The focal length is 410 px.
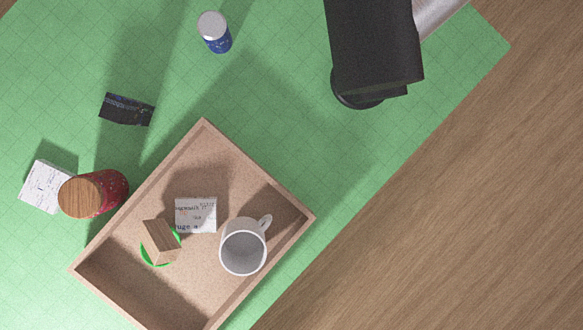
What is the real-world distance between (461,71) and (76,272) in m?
0.895

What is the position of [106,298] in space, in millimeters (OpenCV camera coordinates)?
(-363, 261, 806)

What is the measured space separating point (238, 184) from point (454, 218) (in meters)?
1.034

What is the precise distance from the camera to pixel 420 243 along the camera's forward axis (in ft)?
5.186

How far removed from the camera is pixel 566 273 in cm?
162.4

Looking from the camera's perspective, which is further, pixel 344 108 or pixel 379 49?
pixel 344 108

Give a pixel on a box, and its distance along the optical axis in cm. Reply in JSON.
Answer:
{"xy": [196, 214], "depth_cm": 85.2}

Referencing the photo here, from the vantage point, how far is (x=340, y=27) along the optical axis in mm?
436

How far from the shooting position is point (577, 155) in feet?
5.227

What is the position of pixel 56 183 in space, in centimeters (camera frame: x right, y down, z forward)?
(-47.5, 3.7, 83.0)

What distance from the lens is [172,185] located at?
0.870 m

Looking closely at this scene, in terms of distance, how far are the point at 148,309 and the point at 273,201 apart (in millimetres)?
353

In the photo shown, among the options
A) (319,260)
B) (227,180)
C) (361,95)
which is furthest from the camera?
(319,260)

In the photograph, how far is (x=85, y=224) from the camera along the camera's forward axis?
86.8 centimetres

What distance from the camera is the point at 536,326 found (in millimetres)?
1633

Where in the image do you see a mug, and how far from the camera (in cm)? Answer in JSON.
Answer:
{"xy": [244, 245], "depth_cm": 86.2}

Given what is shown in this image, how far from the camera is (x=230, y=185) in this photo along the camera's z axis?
87.7 cm

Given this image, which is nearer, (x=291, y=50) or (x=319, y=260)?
(x=291, y=50)

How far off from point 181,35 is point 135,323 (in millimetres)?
590
